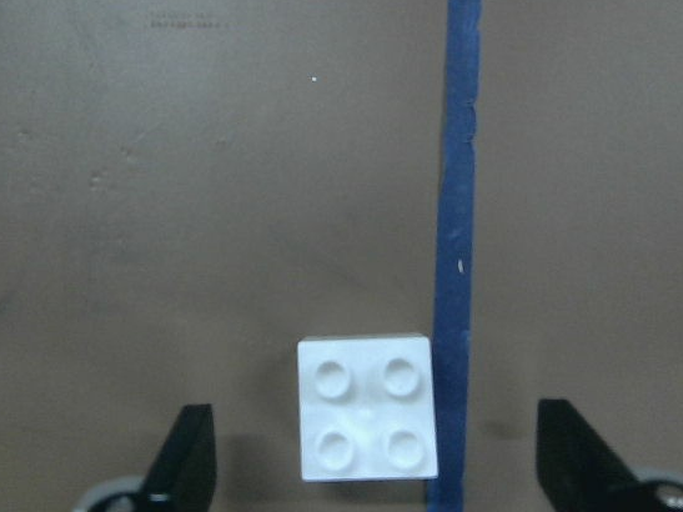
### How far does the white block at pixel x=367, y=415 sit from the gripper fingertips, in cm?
2.8 cm.

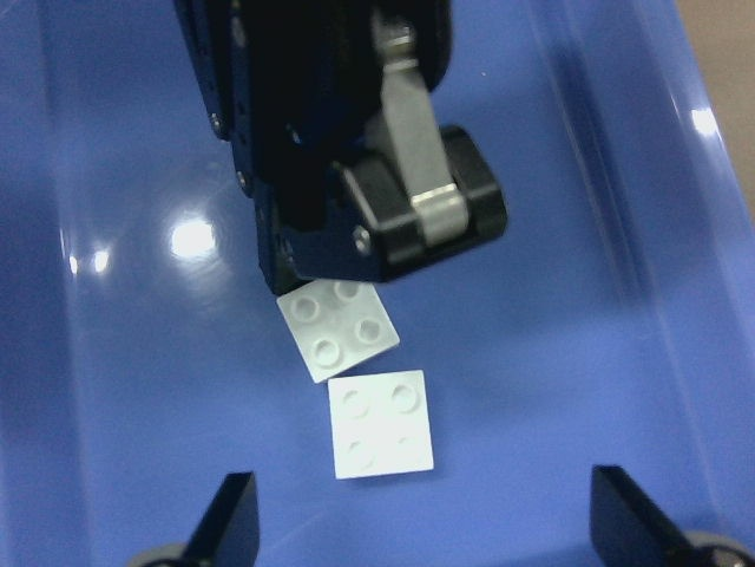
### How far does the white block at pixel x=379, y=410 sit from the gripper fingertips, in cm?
2.7 cm.

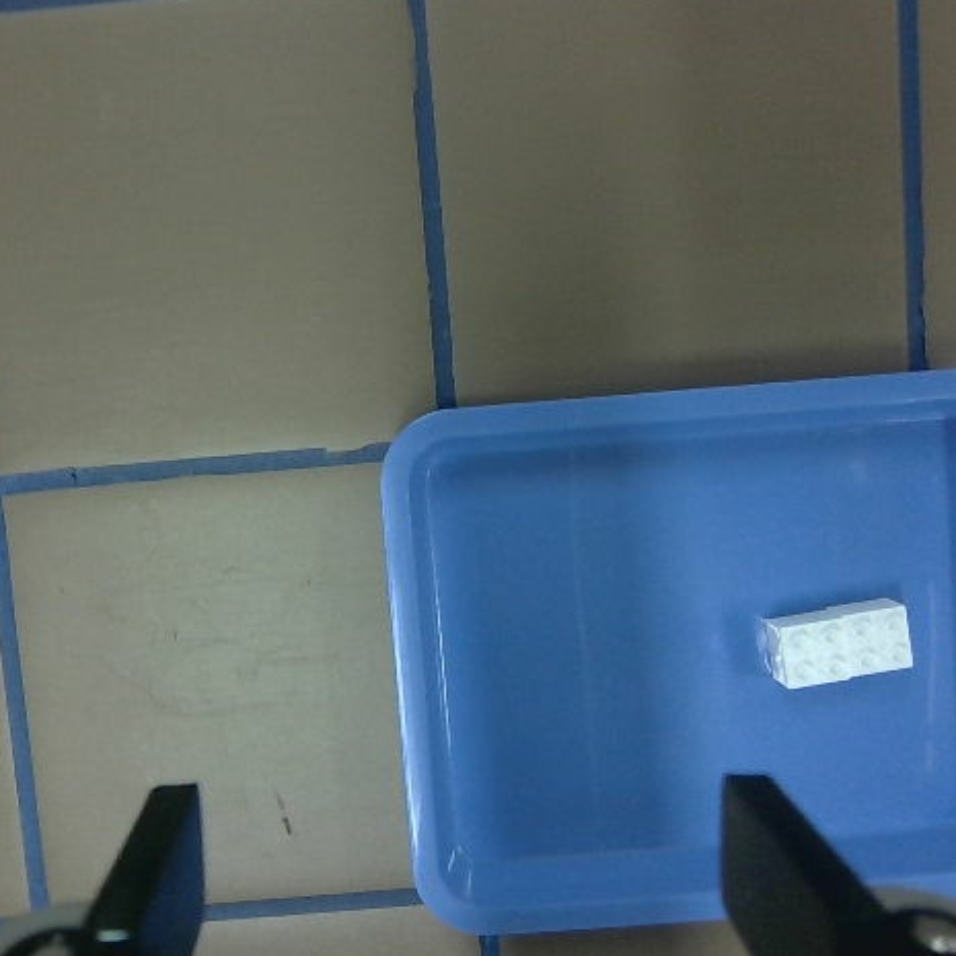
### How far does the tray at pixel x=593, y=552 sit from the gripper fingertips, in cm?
34.6 cm.

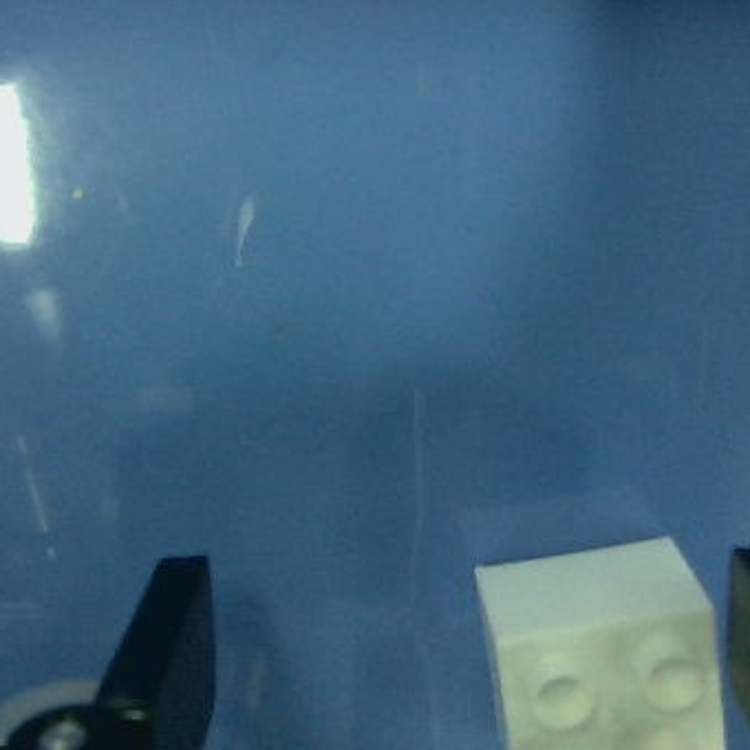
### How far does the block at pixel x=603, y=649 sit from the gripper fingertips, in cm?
2.3 cm.

